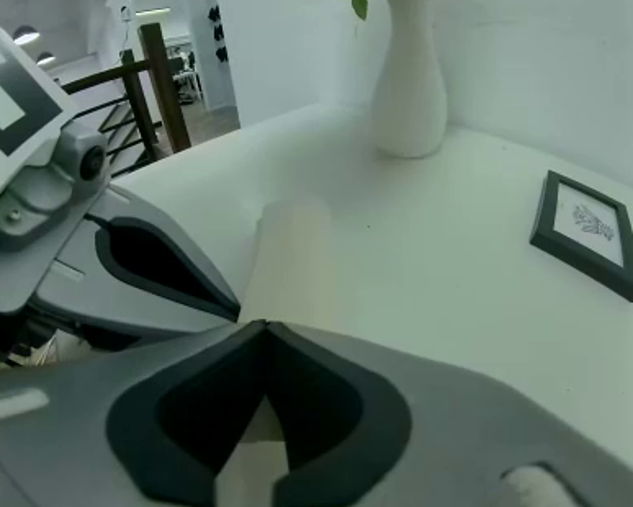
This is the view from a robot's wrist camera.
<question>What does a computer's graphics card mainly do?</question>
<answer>It processes and produces the images shown on the screen.</answer>
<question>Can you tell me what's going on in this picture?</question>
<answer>Grey gripper jaws with dark tips are over a white surface that holds a pale cylindrical object, a white vase and a small framed picture, with a railing and another room in the background.</answer>
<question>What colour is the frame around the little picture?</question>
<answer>The picture frame is black.</answer>
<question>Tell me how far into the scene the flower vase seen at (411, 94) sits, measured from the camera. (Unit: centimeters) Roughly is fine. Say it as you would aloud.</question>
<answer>Twenty-five centimetres.</answer>
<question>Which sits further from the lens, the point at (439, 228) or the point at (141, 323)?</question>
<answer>The point at (439, 228).</answer>
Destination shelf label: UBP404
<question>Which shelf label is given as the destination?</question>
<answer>The destination shelf label is UBP404.</answer>
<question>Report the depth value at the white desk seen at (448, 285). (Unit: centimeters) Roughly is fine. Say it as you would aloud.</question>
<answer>Seventeen centimetres.</answer>
